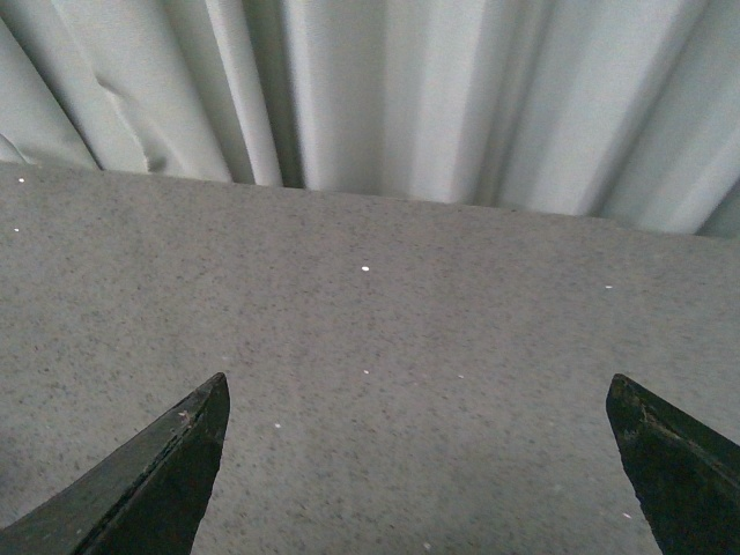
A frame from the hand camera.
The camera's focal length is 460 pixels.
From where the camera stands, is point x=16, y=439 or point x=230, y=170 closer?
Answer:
point x=16, y=439
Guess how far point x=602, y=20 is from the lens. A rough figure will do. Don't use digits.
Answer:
thirty-six centimetres
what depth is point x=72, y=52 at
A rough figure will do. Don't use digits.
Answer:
forty-two centimetres
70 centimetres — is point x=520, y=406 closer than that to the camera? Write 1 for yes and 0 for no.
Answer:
1
